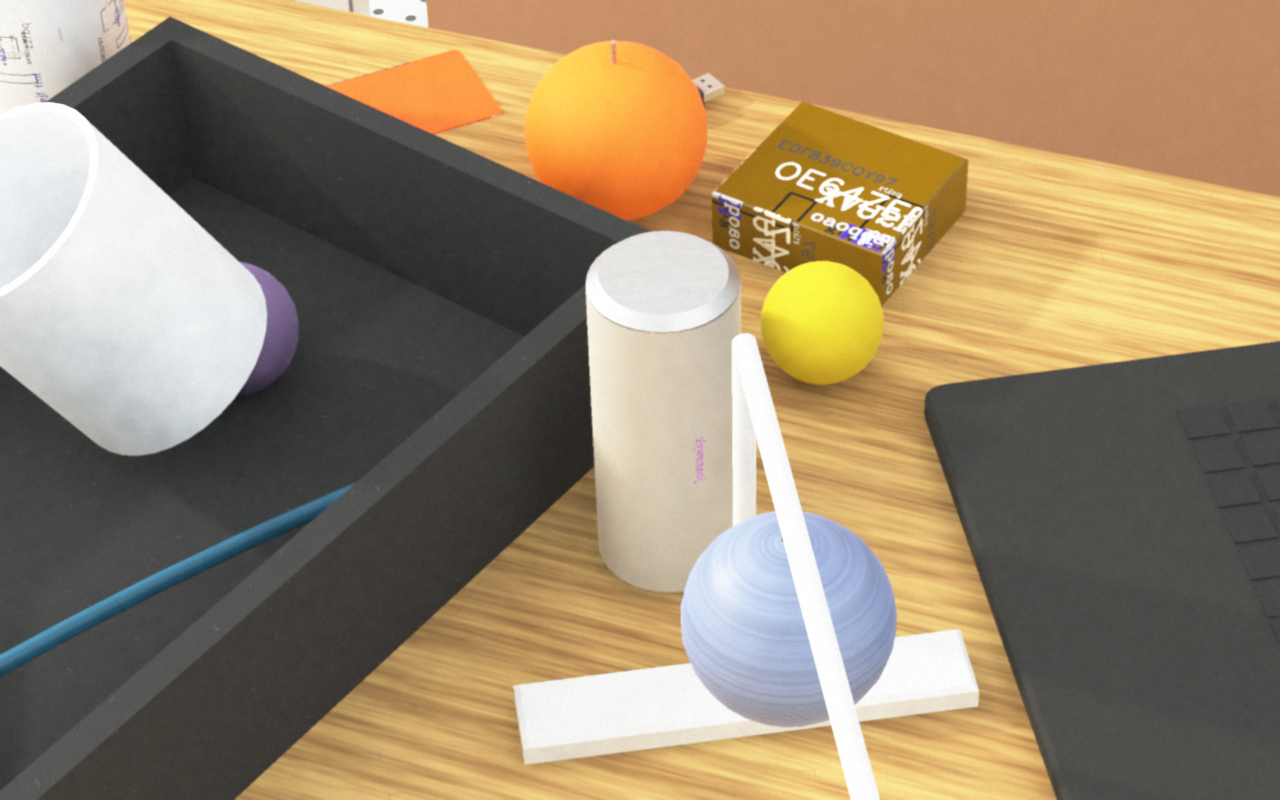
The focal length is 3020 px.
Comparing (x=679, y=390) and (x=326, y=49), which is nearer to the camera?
(x=679, y=390)

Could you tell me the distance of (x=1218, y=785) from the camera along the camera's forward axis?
1.015 metres

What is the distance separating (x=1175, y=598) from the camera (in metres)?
1.080

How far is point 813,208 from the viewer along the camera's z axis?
1224 millimetres

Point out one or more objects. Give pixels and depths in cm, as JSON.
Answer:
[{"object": "box", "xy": [840, 198], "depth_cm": 122.9}]

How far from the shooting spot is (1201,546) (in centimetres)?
109.9

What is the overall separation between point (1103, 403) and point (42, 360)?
1.311 feet

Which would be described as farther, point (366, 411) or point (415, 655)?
point (366, 411)

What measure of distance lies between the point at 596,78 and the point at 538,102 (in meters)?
0.028

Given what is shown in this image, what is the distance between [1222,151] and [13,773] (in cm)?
90.0

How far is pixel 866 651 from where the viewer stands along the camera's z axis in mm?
908

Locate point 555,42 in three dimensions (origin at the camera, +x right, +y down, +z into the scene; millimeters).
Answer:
(-51, -217, 1830)

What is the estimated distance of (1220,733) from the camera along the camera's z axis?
1.032m

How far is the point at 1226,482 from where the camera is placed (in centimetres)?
112.2

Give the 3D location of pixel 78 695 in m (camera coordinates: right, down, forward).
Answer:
(-0.199, 0.105, 1.071)

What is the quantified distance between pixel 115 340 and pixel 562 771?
0.725ft

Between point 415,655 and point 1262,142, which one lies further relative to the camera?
point 1262,142

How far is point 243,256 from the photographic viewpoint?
4.107ft
